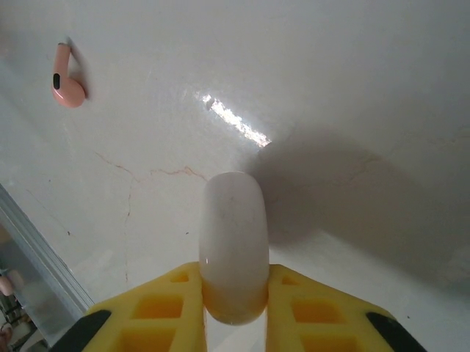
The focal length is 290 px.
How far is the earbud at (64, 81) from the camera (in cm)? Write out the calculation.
Physical size ≈ 2.9 cm
Opposite edges: (55, 53), (73, 107)
Apparent size = √((73 − 55)² + (107 − 53)²) = 57 px
Distance from the camera = focal length × physical size / apparent size = 290 × 2.9 / 57 = 14.8 cm
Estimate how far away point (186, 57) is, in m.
0.109
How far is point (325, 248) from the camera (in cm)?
10.5
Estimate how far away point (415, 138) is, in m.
0.074
